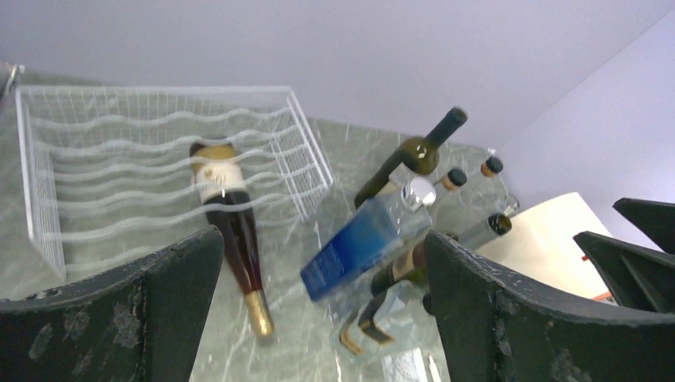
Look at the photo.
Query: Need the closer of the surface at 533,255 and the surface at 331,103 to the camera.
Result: The surface at 533,255.
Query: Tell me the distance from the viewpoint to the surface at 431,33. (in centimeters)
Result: 66.8 cm.
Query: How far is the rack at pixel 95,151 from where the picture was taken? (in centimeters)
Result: 55.1 cm.
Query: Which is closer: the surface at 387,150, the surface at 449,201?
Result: The surface at 449,201.
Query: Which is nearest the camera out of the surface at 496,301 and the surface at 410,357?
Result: The surface at 496,301.
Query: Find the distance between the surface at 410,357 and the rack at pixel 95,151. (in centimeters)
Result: 62.8 cm.
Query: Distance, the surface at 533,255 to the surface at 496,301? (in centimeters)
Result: 57.7 cm.
